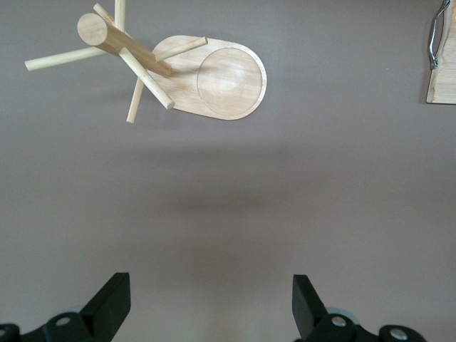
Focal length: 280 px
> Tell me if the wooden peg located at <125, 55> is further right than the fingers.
No
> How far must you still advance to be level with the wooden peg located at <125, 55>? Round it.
0.11m
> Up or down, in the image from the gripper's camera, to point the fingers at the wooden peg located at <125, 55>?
Up
